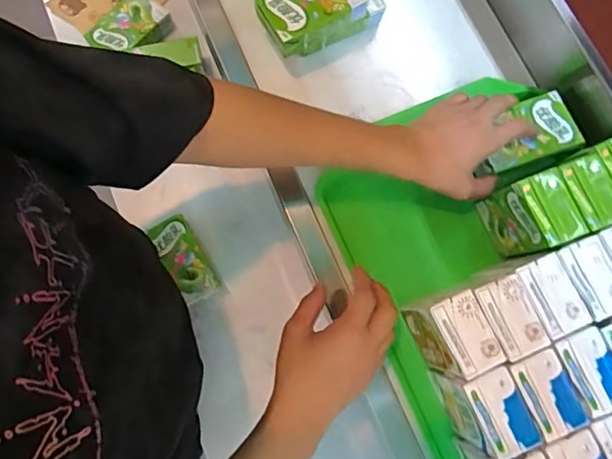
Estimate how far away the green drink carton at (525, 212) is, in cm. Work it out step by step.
Endpoints: (503, 187), (534, 253)
Real size ≈ 7.3 cm
Apparent size = √((534 - 503)² + (253 - 187)²) = 73 px
Focal length ≈ 520 px
Distance = focal length · real size / apparent size = 520 · 7.3 / 73 = 52.0 cm
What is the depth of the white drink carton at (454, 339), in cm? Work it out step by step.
Endpoints: (432, 297), (471, 379)
Real size ≈ 8.4 cm
Apparent size = √((471 - 432)² + (379 - 297)²) = 91 px
Distance = focal length · real size / apparent size = 520 · 8.4 / 91 = 48.0 cm
